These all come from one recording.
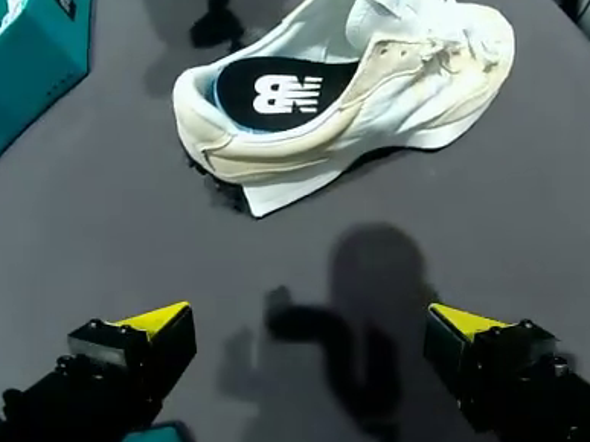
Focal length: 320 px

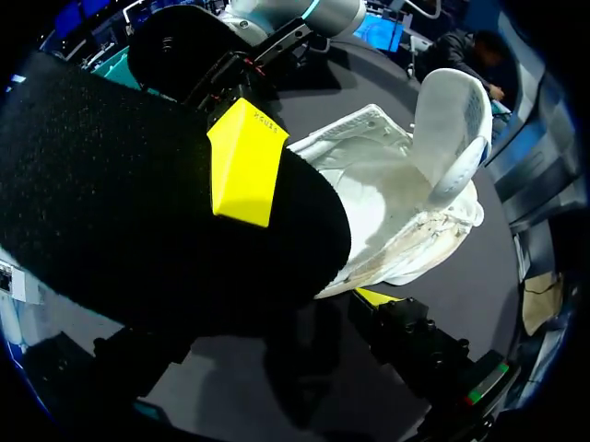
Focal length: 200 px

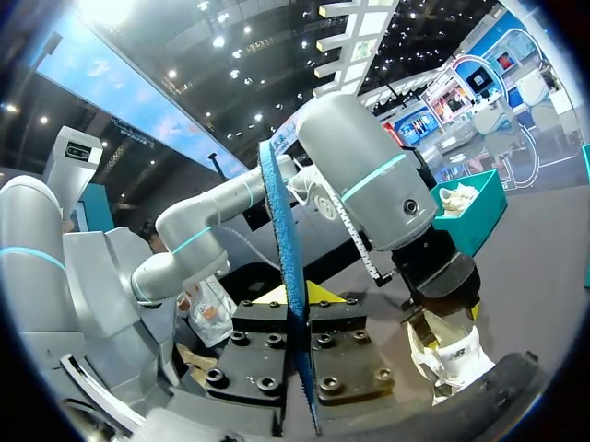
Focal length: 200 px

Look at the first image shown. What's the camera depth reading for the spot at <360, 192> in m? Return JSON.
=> {"answer_m": 0.243}
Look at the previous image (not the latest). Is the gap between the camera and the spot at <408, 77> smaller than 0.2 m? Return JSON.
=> {"answer": false}
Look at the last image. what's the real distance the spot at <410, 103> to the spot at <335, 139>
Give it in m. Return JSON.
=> {"answer_m": 9.019}
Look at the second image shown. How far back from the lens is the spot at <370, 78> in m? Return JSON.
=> {"answer_m": 0.292}
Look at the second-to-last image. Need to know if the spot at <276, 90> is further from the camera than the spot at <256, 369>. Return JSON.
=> {"answer": true}
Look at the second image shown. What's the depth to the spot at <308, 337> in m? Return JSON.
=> {"answer_m": 0.151}
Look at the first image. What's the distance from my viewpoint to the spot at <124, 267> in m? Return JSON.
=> {"answer_m": 0.263}
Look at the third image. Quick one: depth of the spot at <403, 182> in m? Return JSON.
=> {"answer_m": 0.172}
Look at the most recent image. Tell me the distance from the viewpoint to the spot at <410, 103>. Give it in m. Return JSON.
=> {"answer_m": 6.392}
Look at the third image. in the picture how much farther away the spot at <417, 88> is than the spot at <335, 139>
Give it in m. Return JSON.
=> {"answer_m": 5.844}
